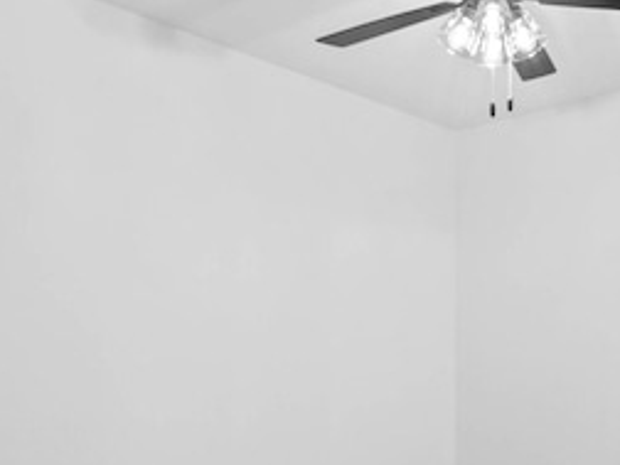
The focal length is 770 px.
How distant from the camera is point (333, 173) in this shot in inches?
157

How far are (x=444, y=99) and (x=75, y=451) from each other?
7.91 ft

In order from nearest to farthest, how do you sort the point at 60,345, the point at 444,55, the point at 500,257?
the point at 60,345 → the point at 444,55 → the point at 500,257

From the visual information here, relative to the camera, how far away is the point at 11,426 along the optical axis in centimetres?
288

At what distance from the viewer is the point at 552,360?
385cm

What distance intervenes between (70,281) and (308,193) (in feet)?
3.99

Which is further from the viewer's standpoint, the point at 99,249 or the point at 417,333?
the point at 417,333

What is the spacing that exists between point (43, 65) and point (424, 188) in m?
2.02

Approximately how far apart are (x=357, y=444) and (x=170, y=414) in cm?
103

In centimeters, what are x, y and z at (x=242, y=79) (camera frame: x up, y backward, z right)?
(65, -368, -26)

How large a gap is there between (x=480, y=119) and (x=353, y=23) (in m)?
1.33

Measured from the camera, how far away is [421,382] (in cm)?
419

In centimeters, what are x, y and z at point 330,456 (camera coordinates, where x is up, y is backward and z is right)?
(-110, -373, 10)

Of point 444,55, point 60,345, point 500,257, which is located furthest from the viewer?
point 500,257

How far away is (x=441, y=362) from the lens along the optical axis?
4.31 meters

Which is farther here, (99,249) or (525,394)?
(525,394)

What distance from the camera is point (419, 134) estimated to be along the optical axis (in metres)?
4.39

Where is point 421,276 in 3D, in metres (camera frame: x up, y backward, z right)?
(-0.25, -4.29, 0.63)

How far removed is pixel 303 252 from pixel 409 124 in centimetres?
105

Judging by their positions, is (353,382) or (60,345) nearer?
(60,345)

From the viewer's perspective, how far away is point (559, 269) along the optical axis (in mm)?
3887

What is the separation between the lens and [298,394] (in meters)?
3.67

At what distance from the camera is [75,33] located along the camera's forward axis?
10.6 ft
